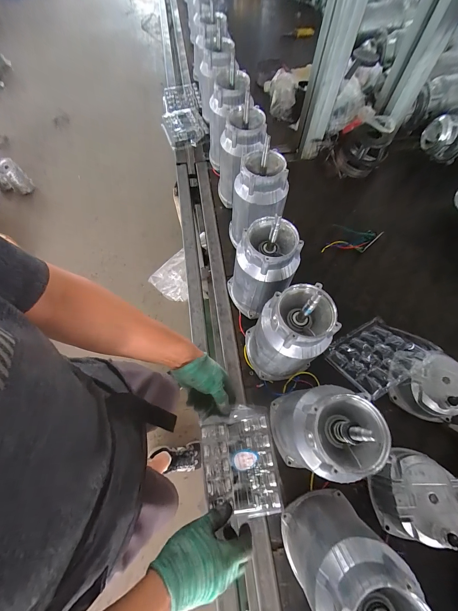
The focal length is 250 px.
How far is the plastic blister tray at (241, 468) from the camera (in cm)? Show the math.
Endpoints: (236, 406), (252, 518)
True size ≈ 20.4 cm
Size in pixels = √((252 - 236)² + (518 - 406)²) = 113 px
Depth = focal length · true size / size in pixels = 250 · 20.4 / 113 = 45.1 cm
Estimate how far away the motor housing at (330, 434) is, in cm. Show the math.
Endpoints: (272, 434), (390, 434)
True size ≈ 17.8 cm
Size in pixels = 390 - 272 = 118 px
Depth = focal length · true size / size in pixels = 250 · 17.8 / 118 = 37.7 cm
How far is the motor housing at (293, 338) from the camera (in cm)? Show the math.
Endpoints: (252, 369), (328, 293)
True size ≈ 19.7 cm
Size in pixels = √((328 - 252)² + (369 - 293)²) = 107 px
Depth = focal length · true size / size in pixels = 250 · 19.7 / 107 = 46.0 cm
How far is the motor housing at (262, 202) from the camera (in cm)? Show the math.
Endpoints: (246, 155), (236, 247)
True size ≈ 22.1 cm
Size in pixels = √((246 - 236)² + (247 - 155)²) = 93 px
Depth = focal length · true size / size in pixels = 250 · 22.1 / 93 = 59.4 cm
